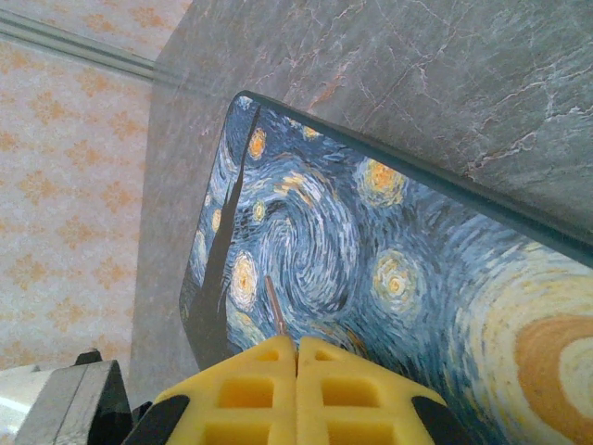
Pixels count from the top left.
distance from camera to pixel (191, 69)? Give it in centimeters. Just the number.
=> 47.9
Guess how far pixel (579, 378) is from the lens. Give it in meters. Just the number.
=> 0.062
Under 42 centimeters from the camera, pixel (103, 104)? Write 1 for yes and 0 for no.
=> 0
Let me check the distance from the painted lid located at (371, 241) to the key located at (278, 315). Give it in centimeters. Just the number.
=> 4.7
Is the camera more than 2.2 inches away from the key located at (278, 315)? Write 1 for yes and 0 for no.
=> 1
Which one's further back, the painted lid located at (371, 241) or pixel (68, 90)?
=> pixel (68, 90)
